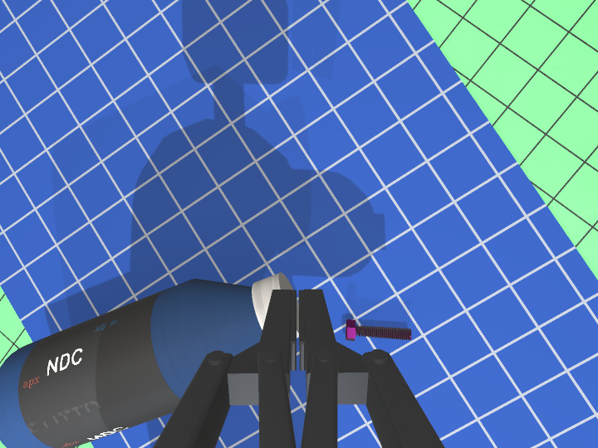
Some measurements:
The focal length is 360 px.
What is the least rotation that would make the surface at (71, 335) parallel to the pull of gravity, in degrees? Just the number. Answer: 29
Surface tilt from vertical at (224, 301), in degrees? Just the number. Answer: 38
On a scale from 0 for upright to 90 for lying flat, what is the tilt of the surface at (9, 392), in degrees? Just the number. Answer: 66
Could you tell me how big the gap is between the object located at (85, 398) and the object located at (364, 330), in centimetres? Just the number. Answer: 2.3
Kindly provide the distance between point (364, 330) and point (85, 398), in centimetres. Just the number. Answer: 12.6
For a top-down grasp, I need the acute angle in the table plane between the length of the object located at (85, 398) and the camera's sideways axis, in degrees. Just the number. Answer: 22
